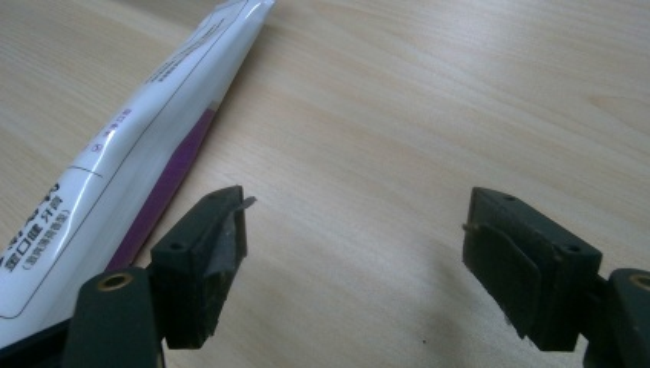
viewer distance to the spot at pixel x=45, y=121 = 6.3 inches.
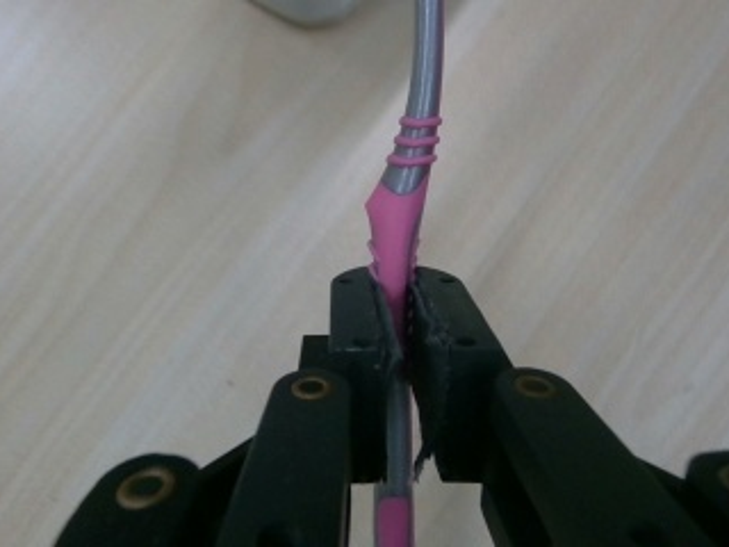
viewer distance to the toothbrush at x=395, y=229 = 3.8 inches.
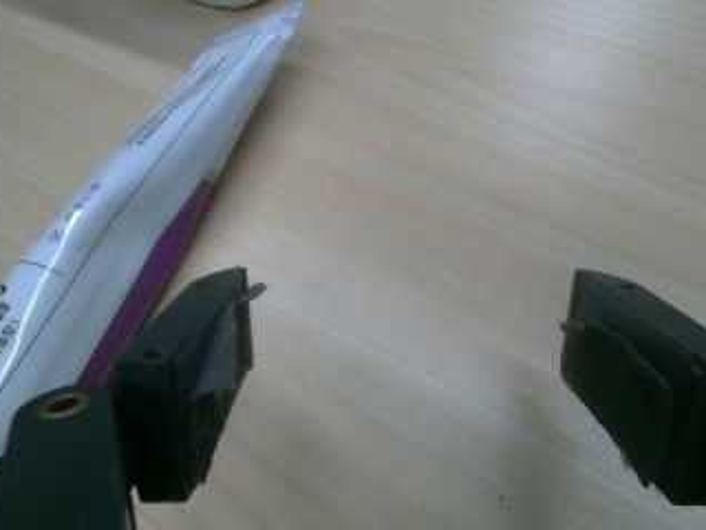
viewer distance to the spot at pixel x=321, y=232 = 6.0 inches.
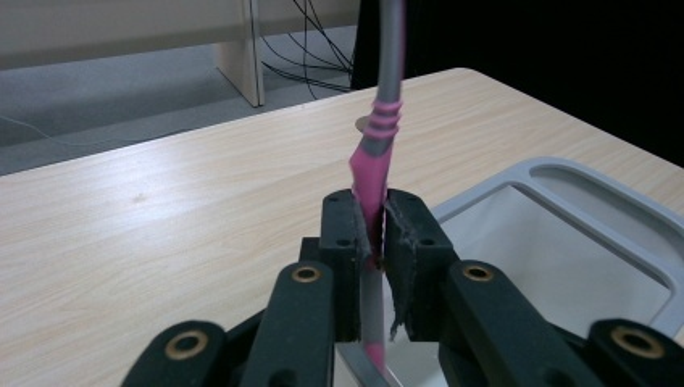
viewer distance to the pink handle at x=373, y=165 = 3.8 inches.
